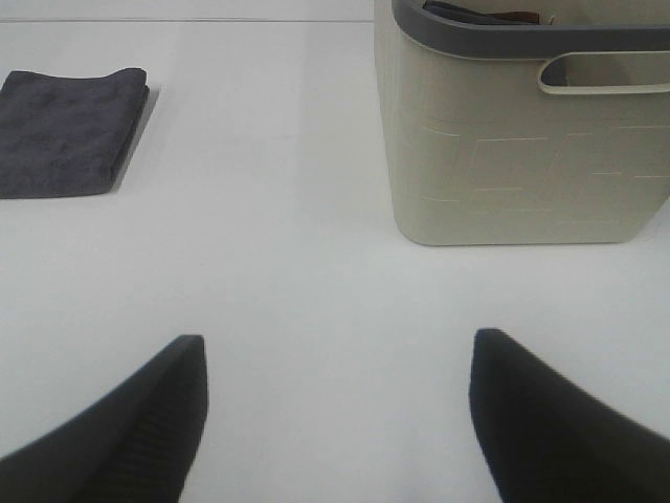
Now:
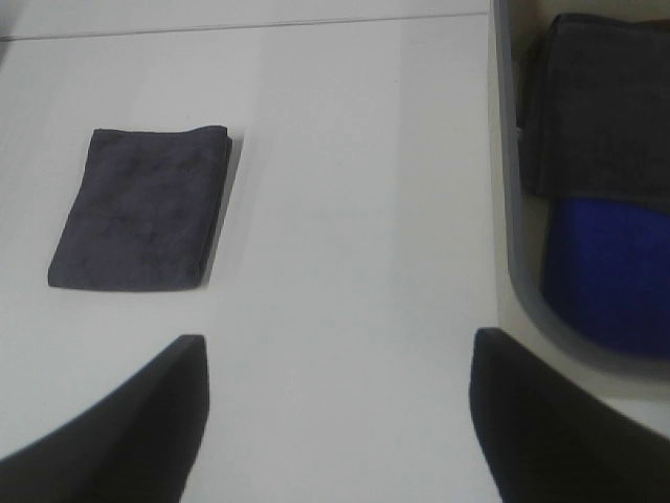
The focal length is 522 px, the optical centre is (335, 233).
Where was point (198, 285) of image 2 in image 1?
[109, 190]
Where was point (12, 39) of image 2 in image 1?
out of view
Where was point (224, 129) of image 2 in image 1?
[143, 72]
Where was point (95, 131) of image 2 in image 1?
[12, 72]
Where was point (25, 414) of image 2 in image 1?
out of view
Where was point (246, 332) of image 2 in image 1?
[157, 224]
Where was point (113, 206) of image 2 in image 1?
[23, 129]
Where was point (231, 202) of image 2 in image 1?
[146, 132]
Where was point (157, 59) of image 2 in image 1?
[79, 37]
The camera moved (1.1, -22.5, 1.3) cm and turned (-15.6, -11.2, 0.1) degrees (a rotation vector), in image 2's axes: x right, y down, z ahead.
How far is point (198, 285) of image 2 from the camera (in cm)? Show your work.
Match in image 1: (109, 190)
Lens distortion: small
Corrected for the turn = (109, 190) rotated by (15.6, 11.2, -0.1) degrees = (213, 47)
Parallax in y = 47 - 285 = -238 px
Pixels from centre = 47 - 233 = -186 px
Depth = (focal length * move down - pixels from centre * move ahead) / parallax = (522 * (-22.5) - (-186) * 1.3) / (-238) = (-11745 - (-241.8)) / (-238) = -11503.2 / (-238) = 48.3 cm
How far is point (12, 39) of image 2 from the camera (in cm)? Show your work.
Match in image 1: out of view, so can't triangulate
Depth ≈ 68.2 cm
